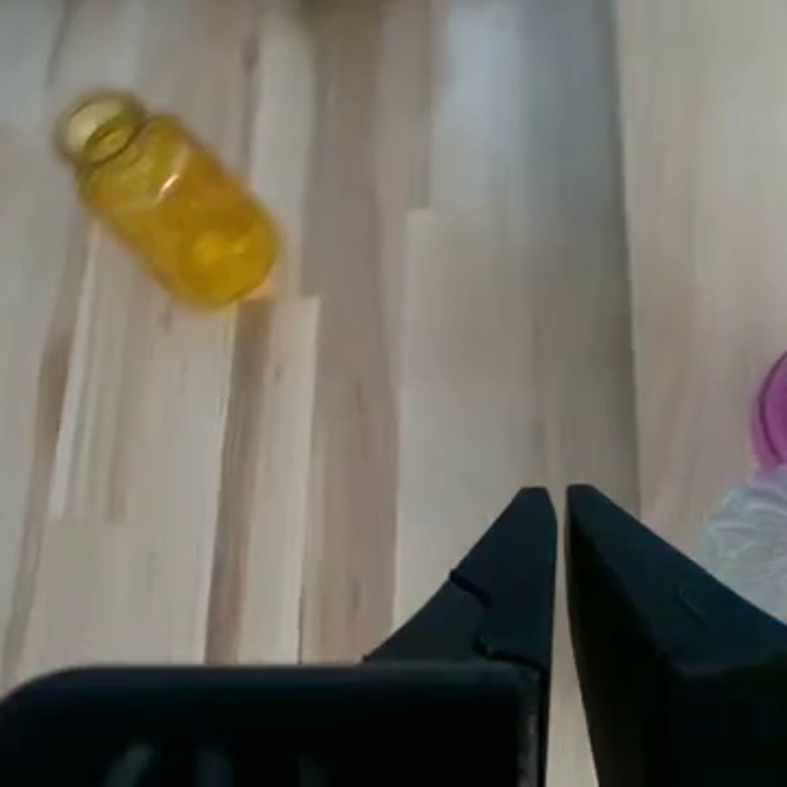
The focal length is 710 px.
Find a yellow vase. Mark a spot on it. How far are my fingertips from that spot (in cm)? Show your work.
Where the fingertips would meet: at (559, 513), depth ≈ 10.9 cm
Yellow vase: at (158, 186), depth ≈ 28.7 cm
Forward = object depth - fingertip depth = 28.7 - 10.9 = 17.8 cm
Right of the fingertips ≈ -14.6 cm
Down from the fingertips ≈ -10.2 cm
Total distance = √(forward² + right² + down²) = √(17.8² + (-14.6)² + (-10.2)²) = 25.2 cm
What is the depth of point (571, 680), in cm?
30.9
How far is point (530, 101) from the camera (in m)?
0.386
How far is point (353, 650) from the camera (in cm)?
32.0
